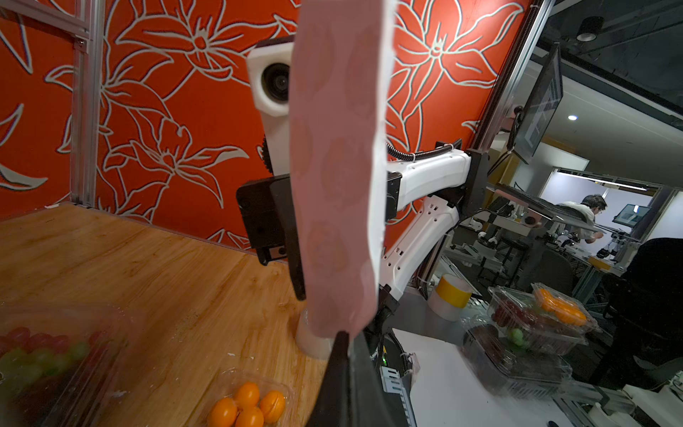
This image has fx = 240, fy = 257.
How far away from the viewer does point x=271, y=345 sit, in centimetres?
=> around 43.1 centimetres
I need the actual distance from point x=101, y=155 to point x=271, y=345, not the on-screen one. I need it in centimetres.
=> around 68.8 centimetres
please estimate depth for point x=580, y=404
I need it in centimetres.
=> around 55.1 centimetres
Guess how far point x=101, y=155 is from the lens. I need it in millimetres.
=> around 655 millimetres
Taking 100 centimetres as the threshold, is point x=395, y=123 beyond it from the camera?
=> no
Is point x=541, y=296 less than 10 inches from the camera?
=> no
